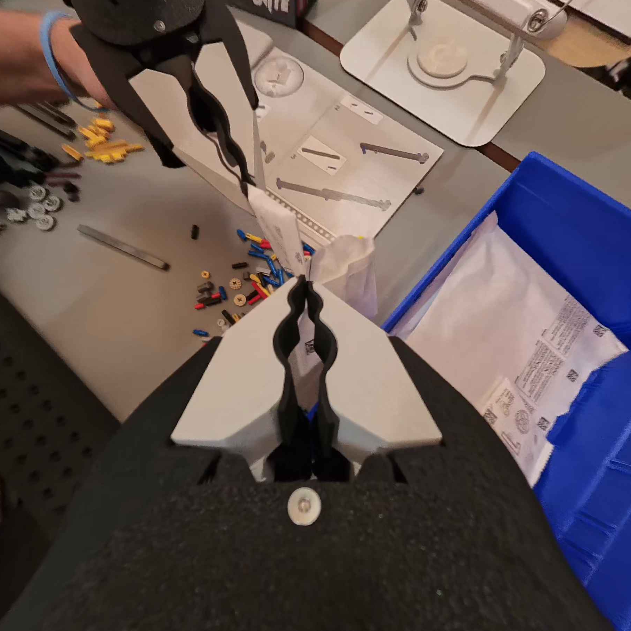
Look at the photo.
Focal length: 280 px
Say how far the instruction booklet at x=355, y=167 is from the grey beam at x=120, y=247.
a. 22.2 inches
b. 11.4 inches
b
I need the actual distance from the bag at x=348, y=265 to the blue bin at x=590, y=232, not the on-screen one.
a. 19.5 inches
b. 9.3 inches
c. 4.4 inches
b
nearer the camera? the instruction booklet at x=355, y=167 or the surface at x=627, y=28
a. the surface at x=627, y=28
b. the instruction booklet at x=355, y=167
a
